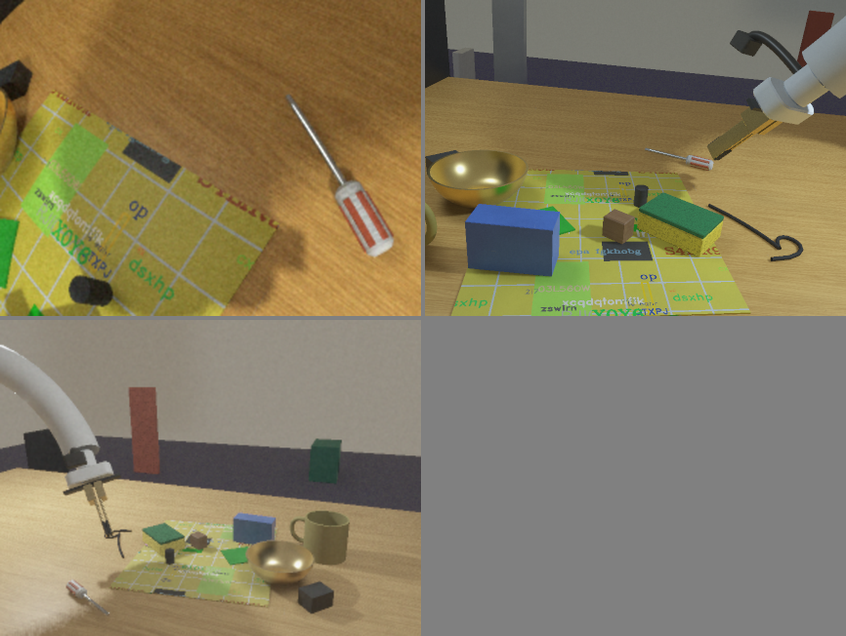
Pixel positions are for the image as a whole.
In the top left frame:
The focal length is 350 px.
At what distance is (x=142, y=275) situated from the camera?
23.3cm

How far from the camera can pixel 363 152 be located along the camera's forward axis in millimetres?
224

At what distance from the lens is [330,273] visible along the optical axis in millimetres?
196

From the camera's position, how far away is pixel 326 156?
0.217 m

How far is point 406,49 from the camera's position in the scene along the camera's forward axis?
25.1cm

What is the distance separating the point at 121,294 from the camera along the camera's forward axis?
0.763 feet

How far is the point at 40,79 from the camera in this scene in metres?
0.388

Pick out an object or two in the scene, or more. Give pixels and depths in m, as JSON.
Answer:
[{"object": "screwdriver", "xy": [351, 199], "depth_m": 0.194}, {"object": "cap", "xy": [90, 291], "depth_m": 0.211}]
